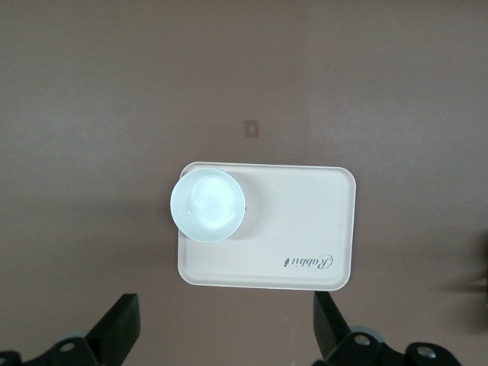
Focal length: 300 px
need to line the fingers up with the tray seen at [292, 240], which way, left or right? right
How far ahead, along the approach direction, is the tray from the gripper fingers? [mm] No need to be exact. 356 mm
Tell me if the tool tip is pointed at the white bowl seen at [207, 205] with no more than 43 mm of miss. Answer yes or no. no
How far does the hand need to go straight ahead to be even with the white bowl? [mm] No need to be exact. 344 mm
